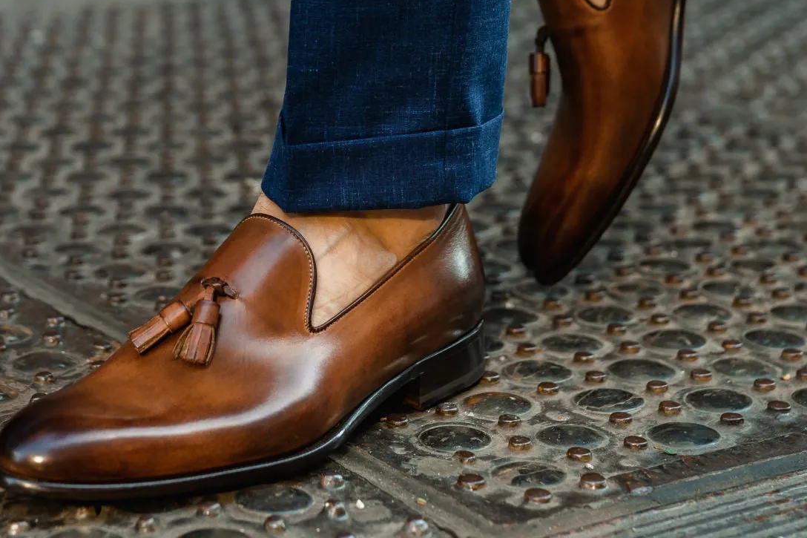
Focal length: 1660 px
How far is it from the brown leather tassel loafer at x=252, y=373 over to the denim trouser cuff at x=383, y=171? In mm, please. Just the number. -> 127
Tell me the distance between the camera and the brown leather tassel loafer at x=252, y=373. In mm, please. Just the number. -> 845
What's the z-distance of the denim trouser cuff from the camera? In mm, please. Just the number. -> 874
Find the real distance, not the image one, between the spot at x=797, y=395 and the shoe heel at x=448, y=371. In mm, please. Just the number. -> 205
